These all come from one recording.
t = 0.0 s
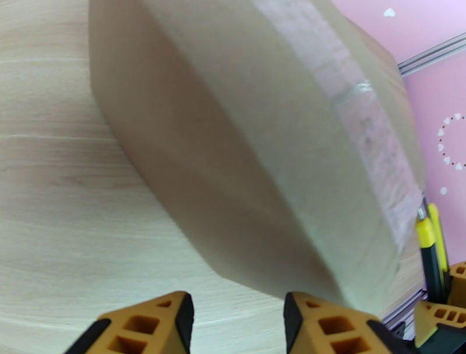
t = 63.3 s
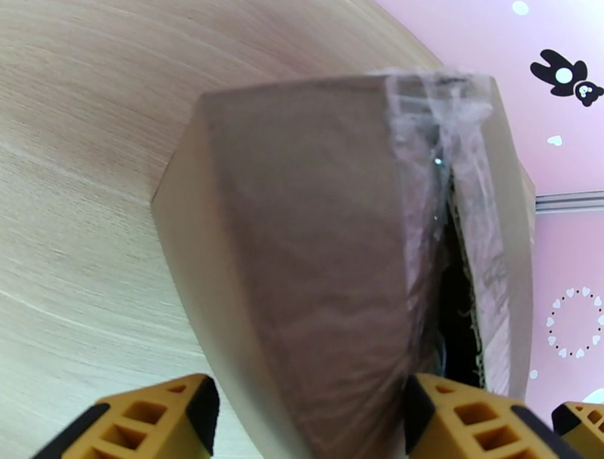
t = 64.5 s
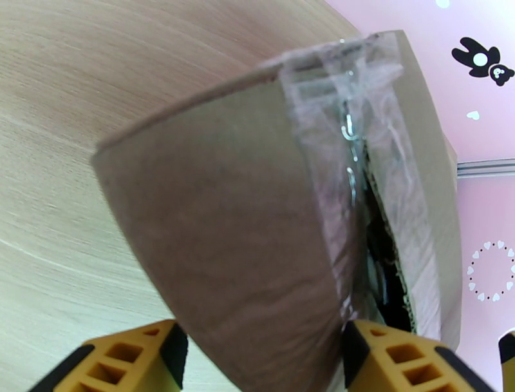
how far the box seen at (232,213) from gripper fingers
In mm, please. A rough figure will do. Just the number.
50
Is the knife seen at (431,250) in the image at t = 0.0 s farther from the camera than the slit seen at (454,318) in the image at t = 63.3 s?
Yes.
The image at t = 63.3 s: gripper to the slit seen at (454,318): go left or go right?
right
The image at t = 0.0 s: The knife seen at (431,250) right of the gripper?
Yes.
